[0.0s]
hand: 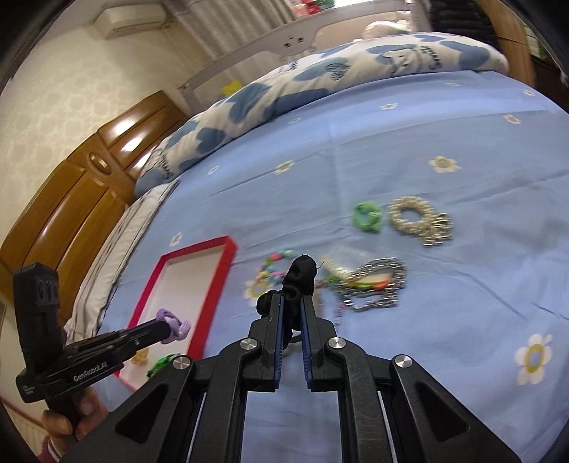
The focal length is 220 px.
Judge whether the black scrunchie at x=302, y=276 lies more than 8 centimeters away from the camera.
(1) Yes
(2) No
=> 1
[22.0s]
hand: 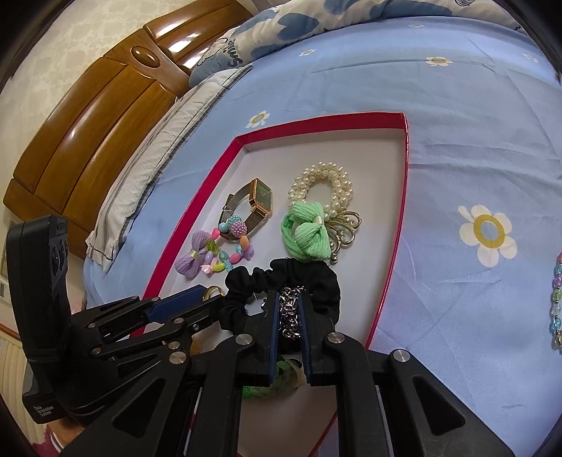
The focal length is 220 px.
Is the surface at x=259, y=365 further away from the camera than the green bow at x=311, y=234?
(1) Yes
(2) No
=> 2
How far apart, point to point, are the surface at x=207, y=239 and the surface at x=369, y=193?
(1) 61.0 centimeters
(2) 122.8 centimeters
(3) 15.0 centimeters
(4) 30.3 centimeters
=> 3
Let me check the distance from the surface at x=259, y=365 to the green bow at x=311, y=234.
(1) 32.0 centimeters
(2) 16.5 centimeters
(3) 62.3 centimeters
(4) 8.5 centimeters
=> 4
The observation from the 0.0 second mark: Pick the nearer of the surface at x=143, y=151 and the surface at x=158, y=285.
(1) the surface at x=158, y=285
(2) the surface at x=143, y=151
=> 1
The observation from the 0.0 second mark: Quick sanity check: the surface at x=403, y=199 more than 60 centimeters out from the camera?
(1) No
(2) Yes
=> 1
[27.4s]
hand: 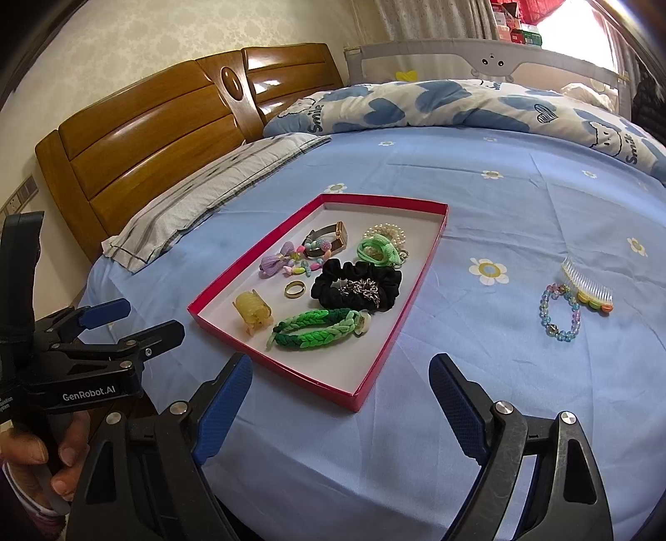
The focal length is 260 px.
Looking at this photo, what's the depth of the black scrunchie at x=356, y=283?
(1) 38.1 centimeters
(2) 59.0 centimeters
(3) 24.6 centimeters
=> 3
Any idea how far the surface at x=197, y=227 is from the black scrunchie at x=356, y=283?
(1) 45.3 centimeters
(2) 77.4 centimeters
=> 1
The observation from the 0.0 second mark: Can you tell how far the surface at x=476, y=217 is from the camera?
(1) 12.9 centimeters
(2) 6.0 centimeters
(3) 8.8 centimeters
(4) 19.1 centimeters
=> 4
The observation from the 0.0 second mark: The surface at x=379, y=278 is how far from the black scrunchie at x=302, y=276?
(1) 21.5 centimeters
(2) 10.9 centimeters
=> 2
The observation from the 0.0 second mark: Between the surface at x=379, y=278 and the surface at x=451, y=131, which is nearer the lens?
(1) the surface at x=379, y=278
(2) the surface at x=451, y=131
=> 1
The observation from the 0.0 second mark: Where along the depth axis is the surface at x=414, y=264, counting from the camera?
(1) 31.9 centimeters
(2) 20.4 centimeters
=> 2
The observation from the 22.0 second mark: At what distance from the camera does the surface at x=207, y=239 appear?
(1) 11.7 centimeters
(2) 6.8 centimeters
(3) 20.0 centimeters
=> 3
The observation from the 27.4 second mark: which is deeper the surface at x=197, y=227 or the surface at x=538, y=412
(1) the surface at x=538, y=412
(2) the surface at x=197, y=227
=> 2
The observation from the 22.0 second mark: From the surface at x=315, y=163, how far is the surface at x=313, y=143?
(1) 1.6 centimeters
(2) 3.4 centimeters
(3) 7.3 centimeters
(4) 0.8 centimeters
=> 2
